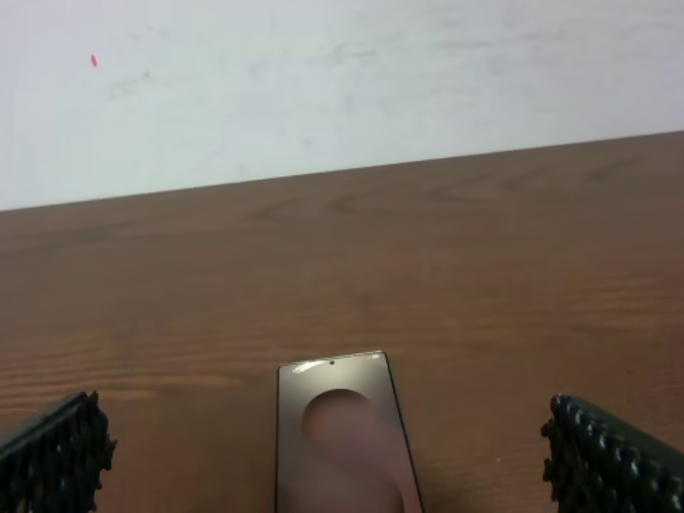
Of the spot at pixel (267,285) and the spot at pixel (369,478), which sits deeper in the scene? Tell me briefly. The spot at pixel (267,285).
Which one is deeper in the image, the spot at pixel (683,201) or the spot at pixel (509,432)? Tell me briefly. The spot at pixel (683,201) is the more distant one.
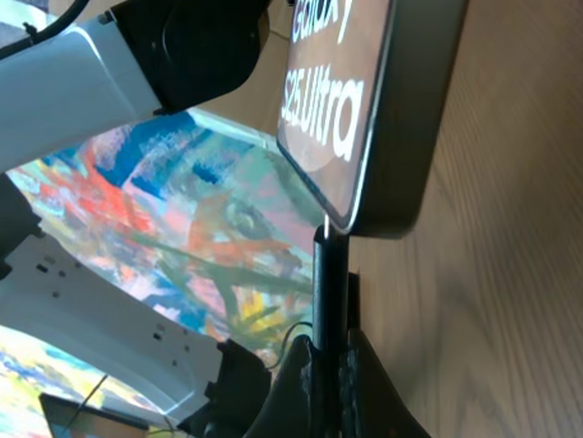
Of the spot at pixel (232,152) and the spot at pixel (442,215), which sits deeper in the scene? Tell me briefly. The spot at pixel (232,152).
Which one is deeper in the image, the spot at pixel (482,271) or the spot at pixel (533,413)? Tell me briefly. The spot at pixel (482,271) is the more distant one.
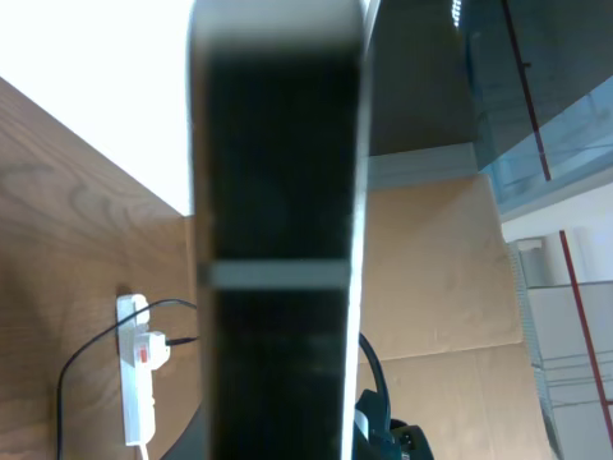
Which one is deeper in the image, the spot at pixel (558,206) or the spot at pixel (572,433)? Tell me briefly. The spot at pixel (572,433) is the more distant one.
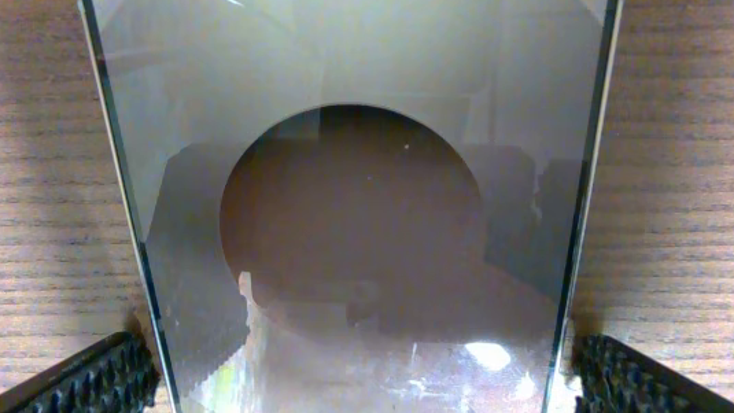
Which one is deeper in the image, the spot at pixel (295,52) or the spot at pixel (623,298)? Tell me briefly. The spot at pixel (623,298) is the more distant one.
